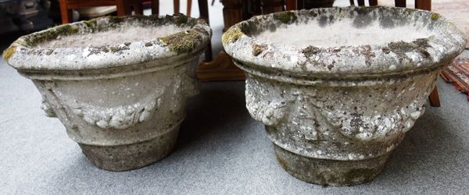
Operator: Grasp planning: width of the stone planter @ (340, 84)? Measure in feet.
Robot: 1.6 feet.
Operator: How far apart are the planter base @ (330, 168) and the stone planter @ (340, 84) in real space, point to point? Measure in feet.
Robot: 0.9 feet.
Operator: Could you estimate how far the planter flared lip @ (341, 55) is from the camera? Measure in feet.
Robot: 4.1 feet.
